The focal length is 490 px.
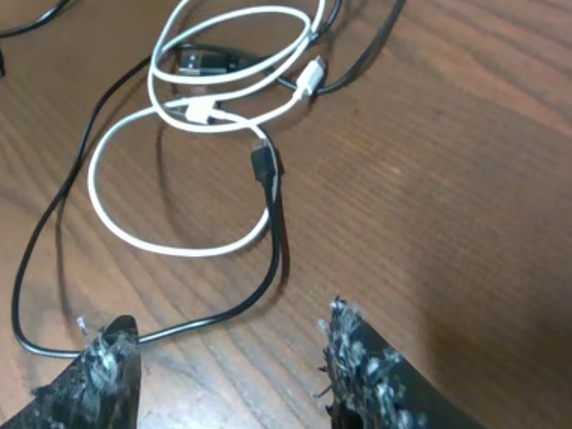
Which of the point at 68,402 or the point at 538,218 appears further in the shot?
the point at 538,218

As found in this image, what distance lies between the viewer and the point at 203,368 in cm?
21.5

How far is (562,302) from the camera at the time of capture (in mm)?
198

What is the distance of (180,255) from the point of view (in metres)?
0.238

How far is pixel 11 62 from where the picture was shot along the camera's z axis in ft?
1.072

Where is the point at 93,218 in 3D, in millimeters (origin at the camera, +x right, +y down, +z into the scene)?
(-106, 2, 258)

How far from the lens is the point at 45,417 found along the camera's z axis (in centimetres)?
5.9

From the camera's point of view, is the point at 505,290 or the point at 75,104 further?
the point at 75,104

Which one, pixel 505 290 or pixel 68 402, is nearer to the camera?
pixel 68 402

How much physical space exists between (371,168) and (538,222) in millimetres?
71

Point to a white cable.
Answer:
(182, 251)

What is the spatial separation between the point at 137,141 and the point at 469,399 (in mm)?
204

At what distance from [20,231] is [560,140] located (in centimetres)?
27.6

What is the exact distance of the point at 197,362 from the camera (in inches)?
8.54

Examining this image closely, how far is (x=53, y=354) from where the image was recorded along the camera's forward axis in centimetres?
23.1

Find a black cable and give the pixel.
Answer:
(29, 246)

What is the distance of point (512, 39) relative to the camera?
0.246 metres

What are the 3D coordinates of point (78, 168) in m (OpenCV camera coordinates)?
(-0.122, -0.027, 0.274)

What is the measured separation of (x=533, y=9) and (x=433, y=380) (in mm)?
184
